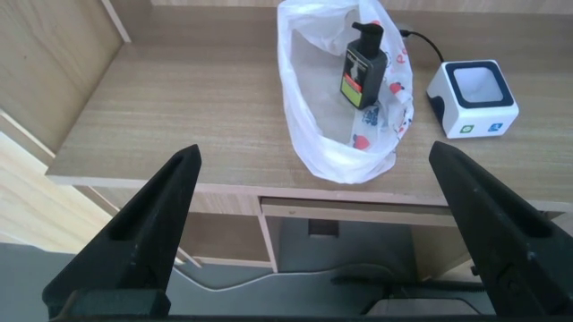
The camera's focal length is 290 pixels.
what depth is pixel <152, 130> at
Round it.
Pixel <152, 130> is at a depth of 0.47 m.
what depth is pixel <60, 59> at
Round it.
Pixel <60, 59> is at a depth of 0.46 m.
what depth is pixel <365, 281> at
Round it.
Pixel <365, 281> is at a depth of 1.00 m.
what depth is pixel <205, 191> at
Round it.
Pixel <205, 191> is at a depth of 0.43 m.
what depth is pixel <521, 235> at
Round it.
Pixel <521, 235> is at a depth of 0.08 m.
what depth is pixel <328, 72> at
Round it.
Pixel <328, 72> is at a depth of 0.54 m.
